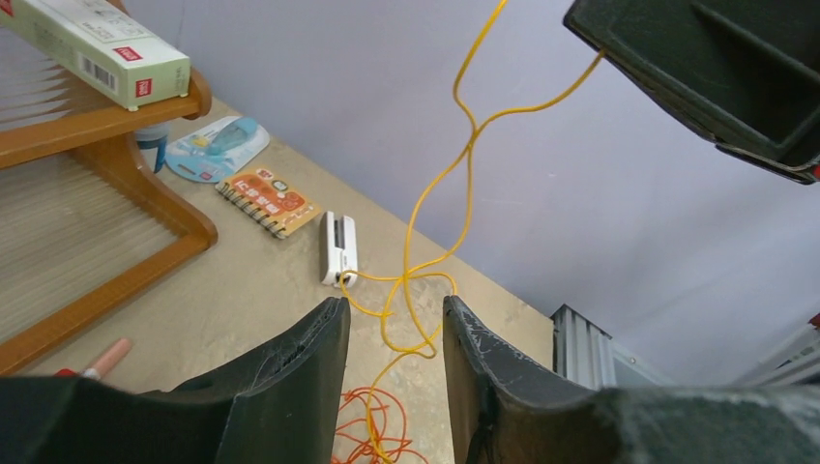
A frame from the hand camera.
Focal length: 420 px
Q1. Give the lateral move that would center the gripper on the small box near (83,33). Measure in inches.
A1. Left 8.3 in.

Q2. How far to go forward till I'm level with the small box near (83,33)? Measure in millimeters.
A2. 200 mm.

